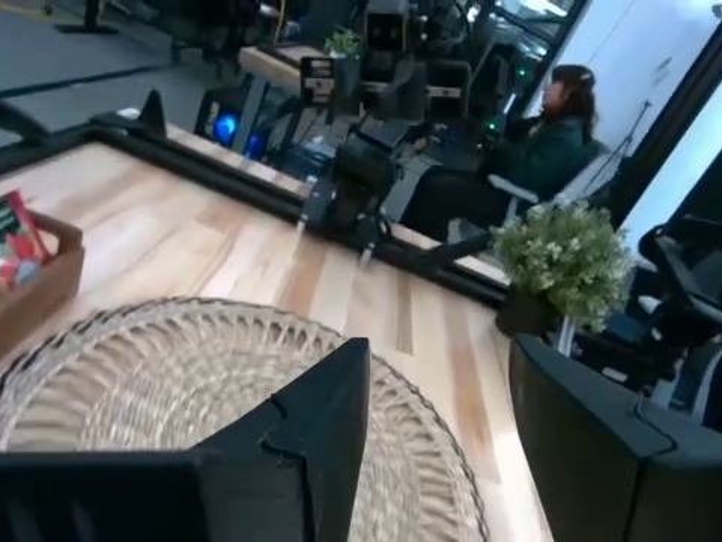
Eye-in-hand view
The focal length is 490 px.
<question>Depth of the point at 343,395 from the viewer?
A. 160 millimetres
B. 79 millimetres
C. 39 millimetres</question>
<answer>B. 79 millimetres</answer>
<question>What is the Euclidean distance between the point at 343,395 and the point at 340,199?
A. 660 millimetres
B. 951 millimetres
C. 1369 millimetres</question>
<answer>A. 660 millimetres</answer>
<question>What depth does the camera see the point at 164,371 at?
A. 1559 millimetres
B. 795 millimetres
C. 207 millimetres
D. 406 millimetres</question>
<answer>D. 406 millimetres</answer>
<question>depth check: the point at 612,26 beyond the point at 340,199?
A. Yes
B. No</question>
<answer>A. Yes</answer>
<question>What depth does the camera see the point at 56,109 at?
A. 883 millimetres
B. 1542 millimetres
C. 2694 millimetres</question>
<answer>C. 2694 millimetres</answer>
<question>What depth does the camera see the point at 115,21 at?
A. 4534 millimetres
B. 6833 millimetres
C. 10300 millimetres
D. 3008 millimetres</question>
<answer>A. 4534 millimetres</answer>
